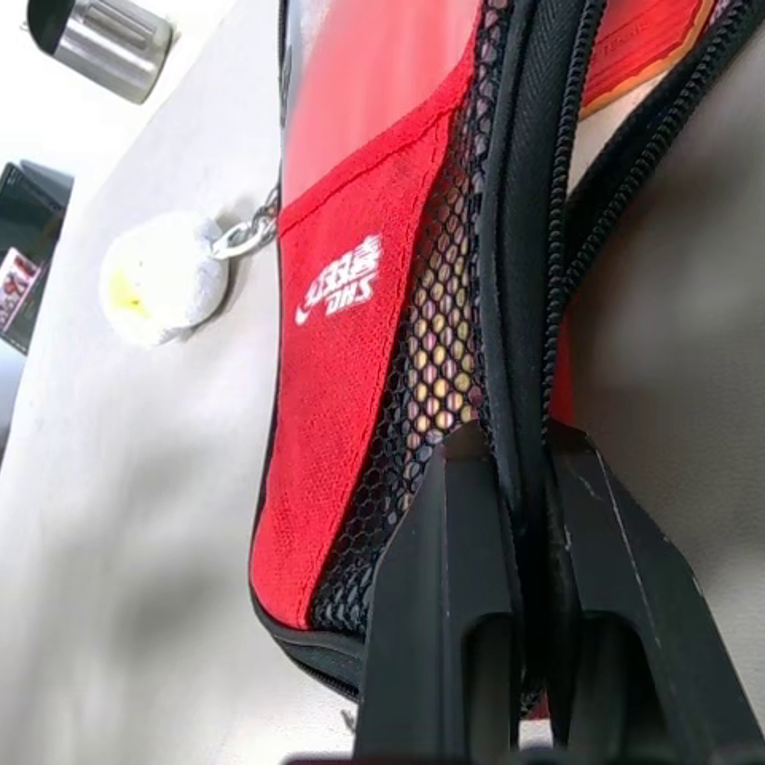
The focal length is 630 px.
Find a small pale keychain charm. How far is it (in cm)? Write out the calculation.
Position in the image: (166, 276)
Endpoints: (171, 214), (216, 309)
Apparent size = sqrt((216 - 171)**2 + (309 - 214)**2) = 105 px
True size ~ 4.7 cm
Depth = focal length * true size / apparent size = 630 * 4.7 / 105 = 28.2 cm
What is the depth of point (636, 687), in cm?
6.0
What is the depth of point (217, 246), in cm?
28.9
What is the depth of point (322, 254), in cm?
16.3
